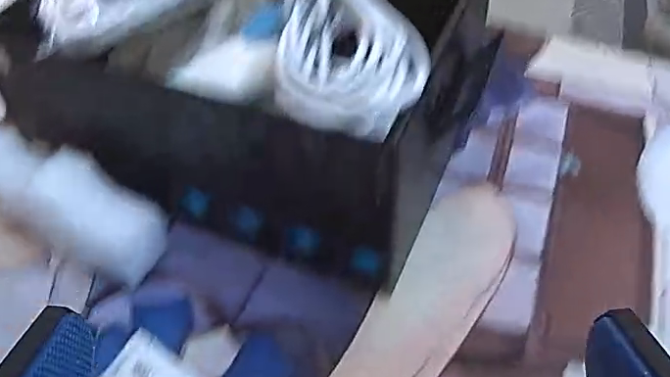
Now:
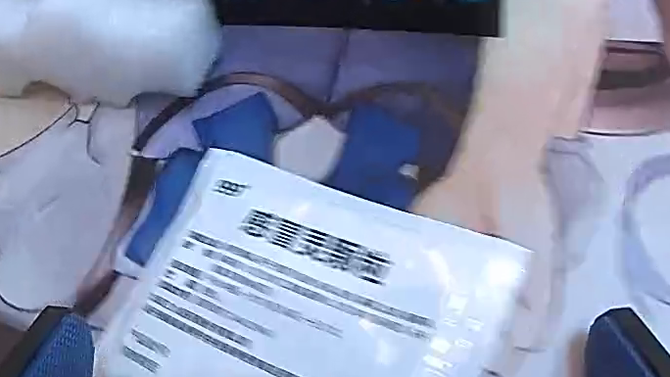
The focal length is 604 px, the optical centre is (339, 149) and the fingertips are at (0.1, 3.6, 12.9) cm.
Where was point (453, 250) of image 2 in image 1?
out of view
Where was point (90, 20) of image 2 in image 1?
[69, 212]
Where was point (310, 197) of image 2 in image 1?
out of view
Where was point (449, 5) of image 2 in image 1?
[346, 269]
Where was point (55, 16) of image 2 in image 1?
[44, 197]
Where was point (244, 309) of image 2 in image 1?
out of view
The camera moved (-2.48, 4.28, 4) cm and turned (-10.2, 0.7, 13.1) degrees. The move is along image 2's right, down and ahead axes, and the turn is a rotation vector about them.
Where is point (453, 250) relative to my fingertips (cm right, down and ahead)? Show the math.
Match in image 1: out of view, so can't triangulate
Estimated depth: about 12.9 cm
Right of the camera = (x - centre x) * depth / focal length = (453 - 339) * 12.9 / 604 = 2.4 cm
Down from the camera = (y - centre y) * depth / focal length = (250 - 149) * 12.9 / 604 = 2.2 cm
From the fingertips = (right, down, depth) - fingertips = (2.4, 2.2, 12.9) - (0.1, 3.6, 12.9) = (2.3, -1.4, 0.0) cm
Would closing now pinch that exact spot? maybe
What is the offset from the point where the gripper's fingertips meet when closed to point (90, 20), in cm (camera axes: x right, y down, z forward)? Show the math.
Match in image 1: (69, 212)
Lens distortion: too large to triangulate
Estimated depth: about 15.3 cm
Right of the camera: about -6.9 cm
Down from the camera: about -3.6 cm
From the fingertips = (right, down, depth) - fingertips = (-6.9, -3.6, 15.3) - (0.1, 3.6, 12.9) = (-7.0, -7.2, 2.4) cm
Would closing now pinch that exact spot? no
